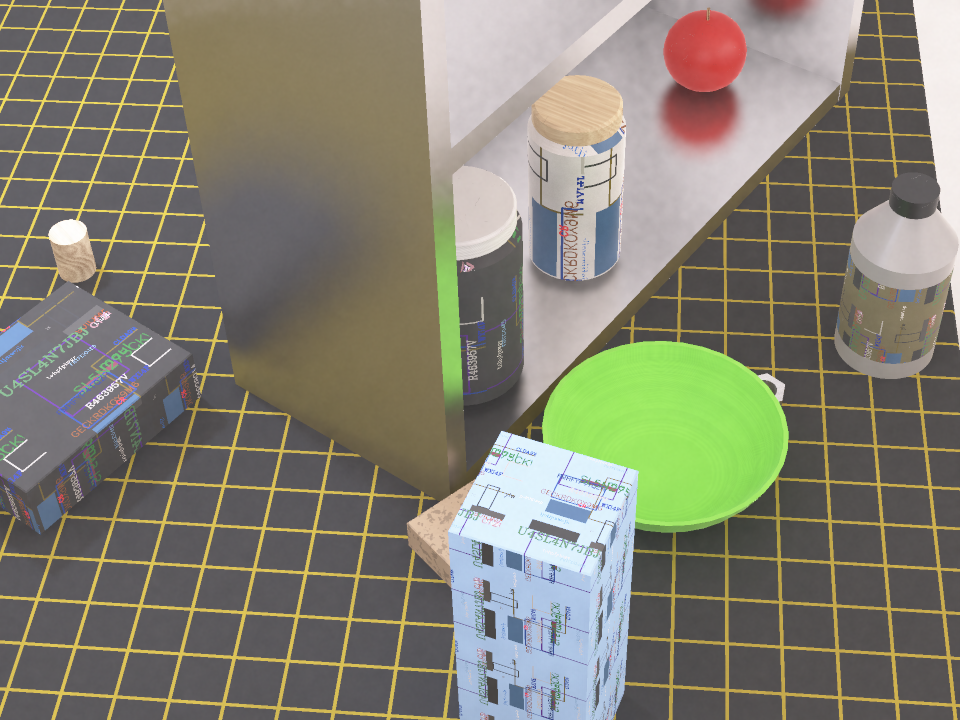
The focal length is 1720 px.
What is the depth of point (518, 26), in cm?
97.0
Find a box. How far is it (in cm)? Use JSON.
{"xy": [542, 584], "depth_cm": 82.5}
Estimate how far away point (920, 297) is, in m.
1.10
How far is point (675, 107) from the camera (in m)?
1.34
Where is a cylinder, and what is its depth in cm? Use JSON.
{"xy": [72, 251], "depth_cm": 122.1}
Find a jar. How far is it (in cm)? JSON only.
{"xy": [576, 178], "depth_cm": 112.9}
